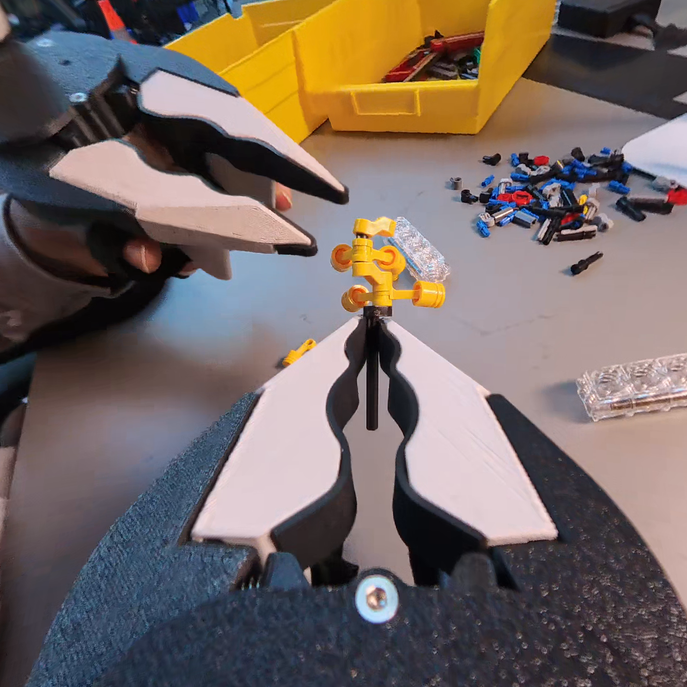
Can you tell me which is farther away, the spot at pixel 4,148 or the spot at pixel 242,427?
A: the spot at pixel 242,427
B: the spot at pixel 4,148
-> B
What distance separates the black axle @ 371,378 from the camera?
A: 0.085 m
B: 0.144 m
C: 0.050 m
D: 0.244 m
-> B
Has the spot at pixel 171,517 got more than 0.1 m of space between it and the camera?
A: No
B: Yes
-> A
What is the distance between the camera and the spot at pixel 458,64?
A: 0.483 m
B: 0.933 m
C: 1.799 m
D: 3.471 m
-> A
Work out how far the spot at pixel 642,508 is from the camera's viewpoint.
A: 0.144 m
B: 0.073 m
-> A
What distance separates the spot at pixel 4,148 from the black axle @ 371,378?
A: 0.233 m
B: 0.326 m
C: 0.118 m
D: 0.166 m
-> D
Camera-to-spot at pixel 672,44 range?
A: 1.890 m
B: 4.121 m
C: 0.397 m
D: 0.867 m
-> C
